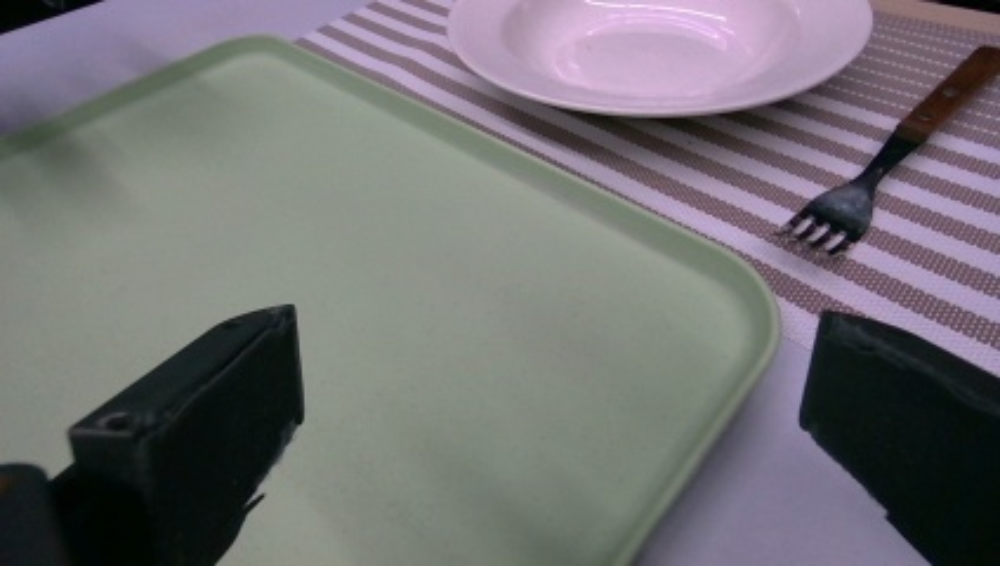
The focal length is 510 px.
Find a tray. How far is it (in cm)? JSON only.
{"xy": [538, 336], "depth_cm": 18.0}
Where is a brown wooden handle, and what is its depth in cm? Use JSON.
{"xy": [961, 90], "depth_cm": 23.5}
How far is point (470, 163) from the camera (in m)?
0.246
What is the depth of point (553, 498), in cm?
14.5
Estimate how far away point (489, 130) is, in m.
0.267
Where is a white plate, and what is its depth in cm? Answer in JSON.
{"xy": [630, 57], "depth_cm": 28.8}
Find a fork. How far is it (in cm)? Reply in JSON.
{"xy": [831, 222], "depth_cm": 20.2}
